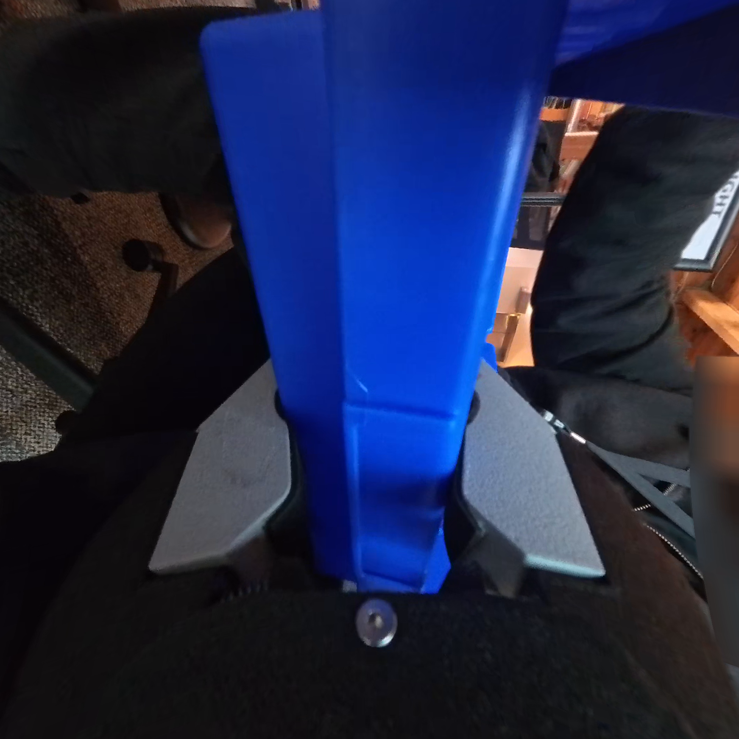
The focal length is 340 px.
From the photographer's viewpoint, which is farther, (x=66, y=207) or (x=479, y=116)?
(x=66, y=207)

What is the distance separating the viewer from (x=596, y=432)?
297 mm

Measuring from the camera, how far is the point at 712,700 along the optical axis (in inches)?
1.66

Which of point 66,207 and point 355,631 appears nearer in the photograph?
point 355,631

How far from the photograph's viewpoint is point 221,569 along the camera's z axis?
0.060 m

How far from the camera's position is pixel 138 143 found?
0.326 m

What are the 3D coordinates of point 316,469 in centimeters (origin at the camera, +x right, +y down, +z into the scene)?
(-1.5, 2.9, 9.7)

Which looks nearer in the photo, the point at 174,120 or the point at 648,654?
the point at 648,654

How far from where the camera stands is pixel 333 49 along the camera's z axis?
1.83 inches

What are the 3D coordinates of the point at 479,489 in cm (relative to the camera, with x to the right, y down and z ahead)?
(2.4, 2.7, 7.3)

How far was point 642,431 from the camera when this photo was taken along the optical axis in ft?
0.938

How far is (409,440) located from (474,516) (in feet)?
0.068

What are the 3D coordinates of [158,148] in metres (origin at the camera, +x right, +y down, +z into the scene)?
(-0.189, -0.198, 0.325)

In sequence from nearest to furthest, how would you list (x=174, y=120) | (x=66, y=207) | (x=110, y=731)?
(x=110, y=731), (x=174, y=120), (x=66, y=207)

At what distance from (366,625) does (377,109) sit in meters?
0.074

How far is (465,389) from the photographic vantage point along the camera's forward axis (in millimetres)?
68

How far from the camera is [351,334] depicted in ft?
0.224

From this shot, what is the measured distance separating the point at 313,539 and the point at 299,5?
186.7 cm

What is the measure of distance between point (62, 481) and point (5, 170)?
45.6 cm

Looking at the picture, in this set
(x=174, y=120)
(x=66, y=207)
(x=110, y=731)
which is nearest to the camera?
(x=110, y=731)

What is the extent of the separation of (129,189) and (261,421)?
0.363 m

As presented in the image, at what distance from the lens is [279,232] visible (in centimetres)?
6.5

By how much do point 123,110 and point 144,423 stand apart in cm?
29.4
